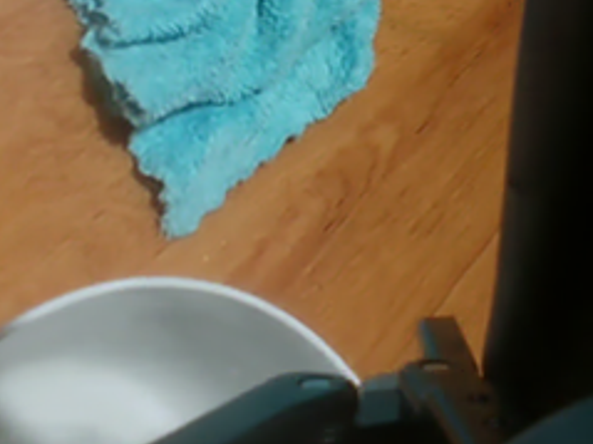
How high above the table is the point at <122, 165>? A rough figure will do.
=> It's 0 mm up.
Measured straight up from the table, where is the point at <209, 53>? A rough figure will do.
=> It's 30 mm up.
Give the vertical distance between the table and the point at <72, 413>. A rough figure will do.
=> Its height is 17 mm.
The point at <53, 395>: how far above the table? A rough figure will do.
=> It's 23 mm up.
